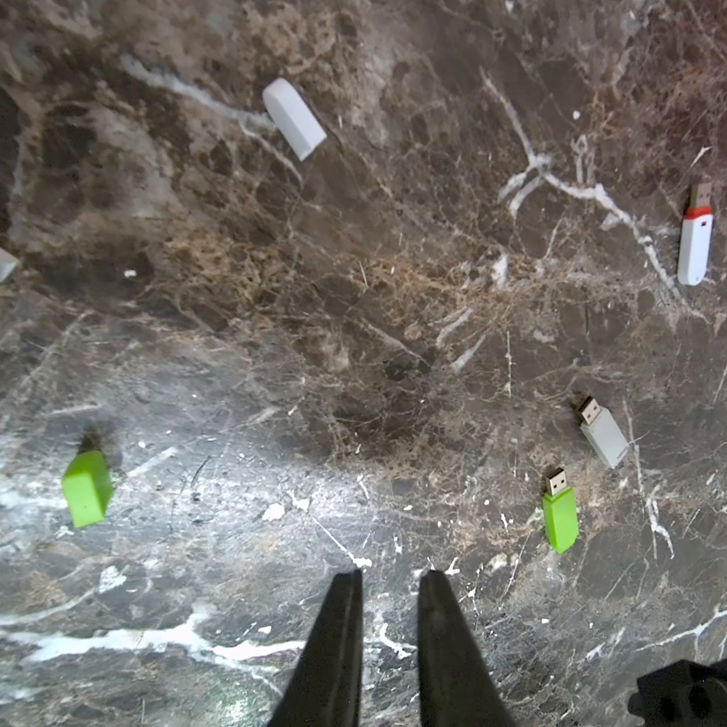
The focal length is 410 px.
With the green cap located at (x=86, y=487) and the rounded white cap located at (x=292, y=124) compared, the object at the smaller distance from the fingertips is the green cap.
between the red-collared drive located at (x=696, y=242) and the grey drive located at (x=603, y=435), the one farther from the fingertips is the red-collared drive.
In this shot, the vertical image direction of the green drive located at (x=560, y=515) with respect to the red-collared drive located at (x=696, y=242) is down.
